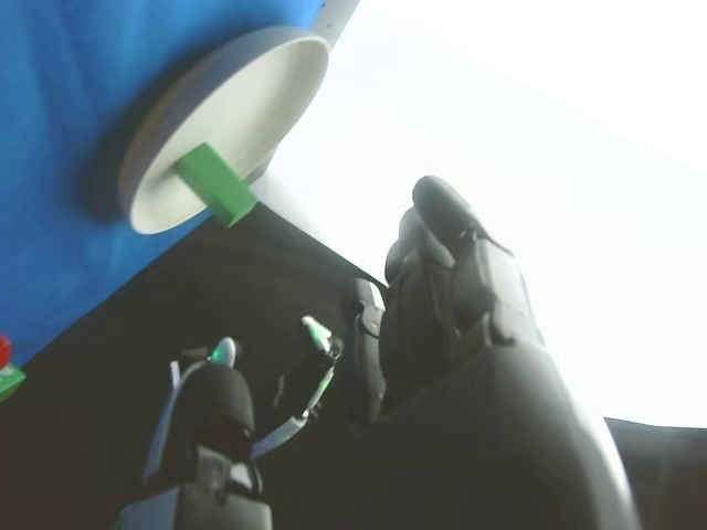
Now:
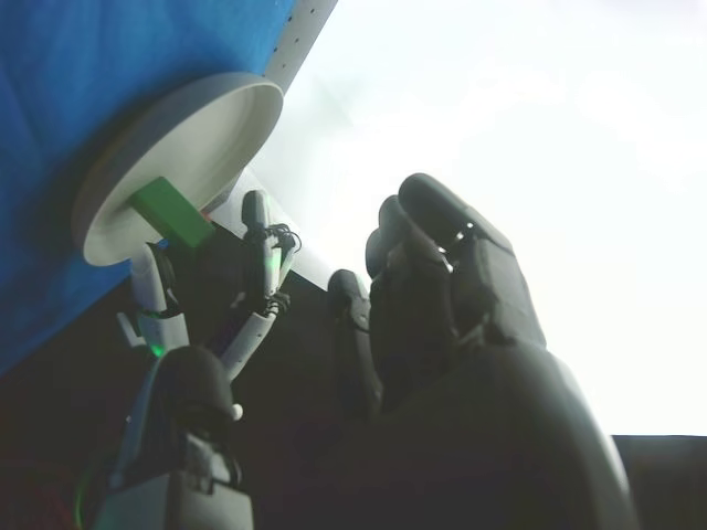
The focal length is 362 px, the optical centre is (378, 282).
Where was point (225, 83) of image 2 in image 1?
[275, 36]
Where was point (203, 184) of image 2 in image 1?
[246, 152]
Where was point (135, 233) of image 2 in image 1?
[179, 201]
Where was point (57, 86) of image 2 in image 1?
[105, 34]
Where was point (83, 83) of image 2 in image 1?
[131, 32]
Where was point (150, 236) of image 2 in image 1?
[194, 205]
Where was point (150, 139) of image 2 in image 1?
[199, 97]
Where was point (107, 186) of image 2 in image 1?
[155, 147]
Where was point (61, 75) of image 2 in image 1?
[108, 21]
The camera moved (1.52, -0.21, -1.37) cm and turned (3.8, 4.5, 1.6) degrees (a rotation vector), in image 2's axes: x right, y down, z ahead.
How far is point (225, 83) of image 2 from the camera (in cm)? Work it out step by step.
Match in image 1: (275, 36)
Lens distortion: small
Without the rotation = (275, 36) rotated by (-3.8, -4.5, -1.6) degrees = (242, 67)
Disparity in x = 242 - 225 = 17 px
Pixels from centre = 242 - 378 = -136 px
Depth = (focal length × move right - pixels from centre × move ahead) / disparity = (362 × 1.52 - (-136) × (-1.37)) / 17 = (550.24 - 186.32) / 17 = 363.92 / 17 = 21.4 cm
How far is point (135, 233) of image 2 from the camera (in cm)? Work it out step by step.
Match in image 1: (179, 201)
Lens distortion: small
Without the rotation = (179, 201) rotated by (-3.8, -4.5, -1.6) degrees = (141, 229)
Disparity in x = 141 - 135 = 6 px, too small to triangulate
Depth by eye ≈ 33.5 cm
